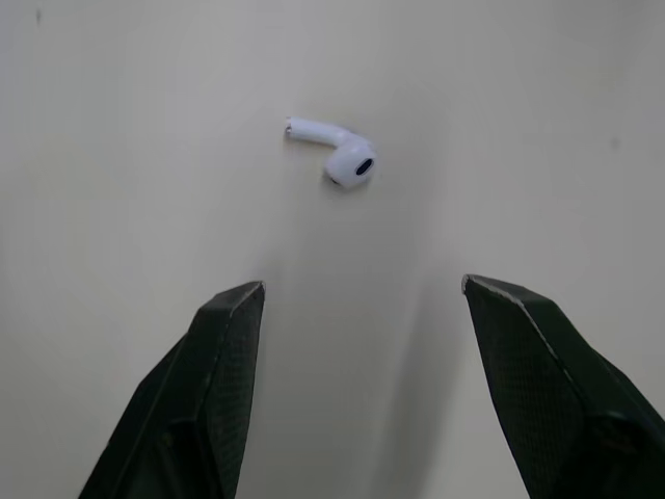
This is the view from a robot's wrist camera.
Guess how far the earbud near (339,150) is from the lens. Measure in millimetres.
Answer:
127 mm
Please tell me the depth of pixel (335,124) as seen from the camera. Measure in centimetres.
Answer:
12.9 cm
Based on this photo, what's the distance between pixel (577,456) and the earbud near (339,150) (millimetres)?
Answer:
98 mm
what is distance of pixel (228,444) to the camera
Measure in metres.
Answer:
0.069 m
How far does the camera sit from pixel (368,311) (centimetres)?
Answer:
12.9 cm
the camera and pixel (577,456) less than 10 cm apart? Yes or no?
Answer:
Yes
